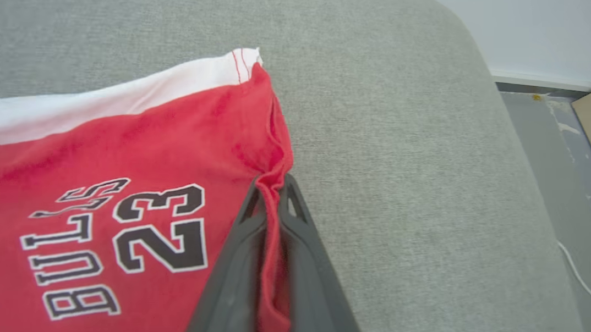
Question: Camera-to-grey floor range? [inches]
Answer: 26.3 in

